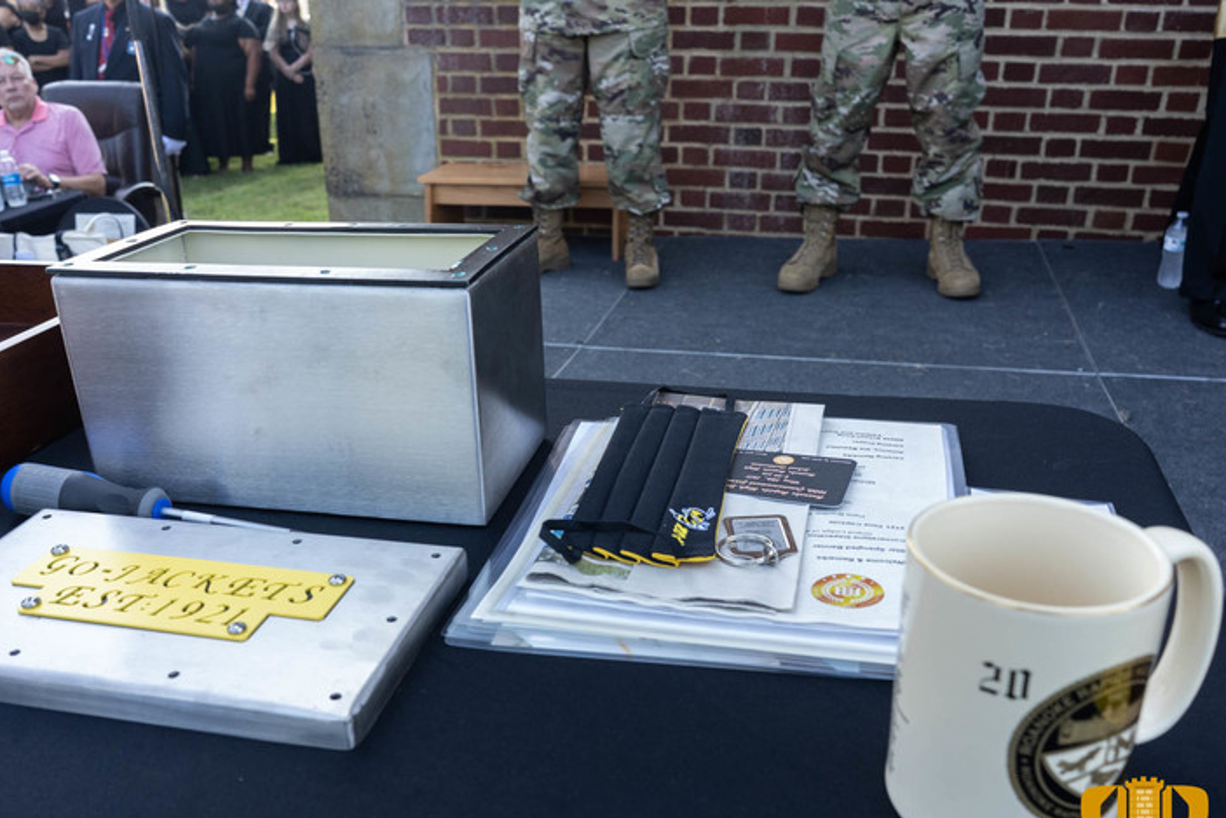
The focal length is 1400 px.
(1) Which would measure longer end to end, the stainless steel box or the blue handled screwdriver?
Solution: the stainless steel box
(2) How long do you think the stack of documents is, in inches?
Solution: roughly 11.7 in
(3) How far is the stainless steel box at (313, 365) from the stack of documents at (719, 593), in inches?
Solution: roughly 11.4 in
